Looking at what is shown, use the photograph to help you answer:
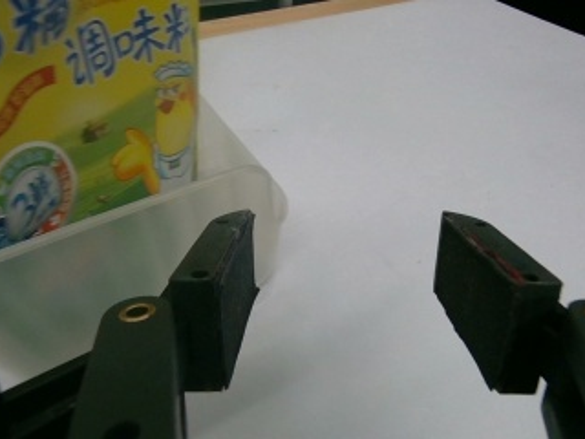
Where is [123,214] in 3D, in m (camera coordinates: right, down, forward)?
(-0.055, -0.001, 0.132)

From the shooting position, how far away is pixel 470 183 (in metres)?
0.281

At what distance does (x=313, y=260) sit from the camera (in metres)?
0.228

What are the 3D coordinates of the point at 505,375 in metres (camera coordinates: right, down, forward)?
(0.040, 0.030, 0.073)

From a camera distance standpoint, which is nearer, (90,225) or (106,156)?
(90,225)

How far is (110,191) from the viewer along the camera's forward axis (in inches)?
6.65

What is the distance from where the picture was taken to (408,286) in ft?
0.719

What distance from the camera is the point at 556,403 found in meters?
0.064

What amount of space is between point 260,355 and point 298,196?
0.112 m

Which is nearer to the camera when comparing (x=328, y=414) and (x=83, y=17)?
(x=83, y=17)

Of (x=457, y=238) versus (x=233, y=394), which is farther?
(x=233, y=394)

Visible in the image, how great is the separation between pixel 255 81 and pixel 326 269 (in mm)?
217

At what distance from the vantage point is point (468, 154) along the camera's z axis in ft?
1.002

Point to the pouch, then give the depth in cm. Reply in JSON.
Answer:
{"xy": [59, 119], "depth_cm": 14.1}

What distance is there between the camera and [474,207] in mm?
264

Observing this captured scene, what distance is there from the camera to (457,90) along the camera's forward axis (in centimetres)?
37.4

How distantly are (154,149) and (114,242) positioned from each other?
58mm
